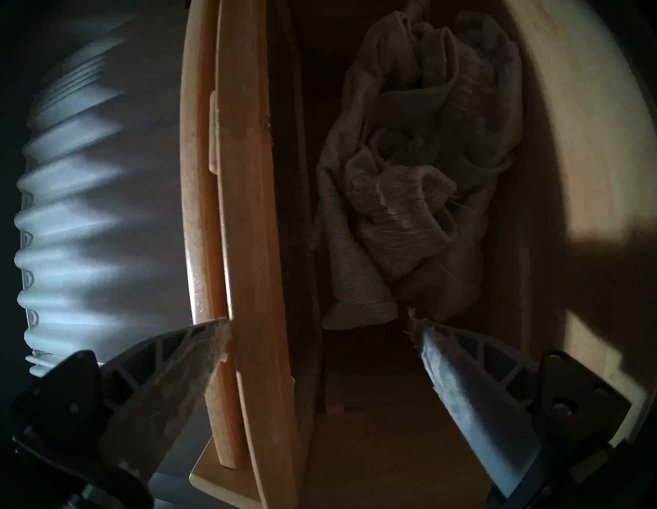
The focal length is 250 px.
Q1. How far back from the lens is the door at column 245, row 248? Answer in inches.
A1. Close to 4.0in.

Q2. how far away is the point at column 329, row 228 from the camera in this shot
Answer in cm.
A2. Estimated at 17.6cm.

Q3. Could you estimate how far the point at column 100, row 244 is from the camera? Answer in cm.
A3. 100.7cm, roughly.

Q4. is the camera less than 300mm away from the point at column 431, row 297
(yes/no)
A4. yes

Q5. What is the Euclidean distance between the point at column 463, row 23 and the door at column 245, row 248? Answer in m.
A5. The distance is about 0.221m.

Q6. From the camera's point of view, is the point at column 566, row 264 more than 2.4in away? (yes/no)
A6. yes

